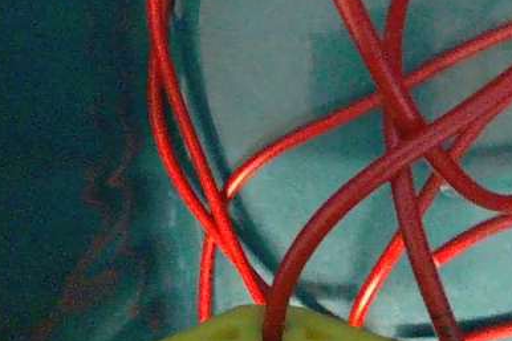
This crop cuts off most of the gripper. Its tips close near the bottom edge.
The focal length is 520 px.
### How far should the end effector advance along its axis to be level with the teal bin at (40,82)?
21mm

### Determine if the teal bin at (40,82) is positioned left of the end effector.
Options: Yes | No
Yes

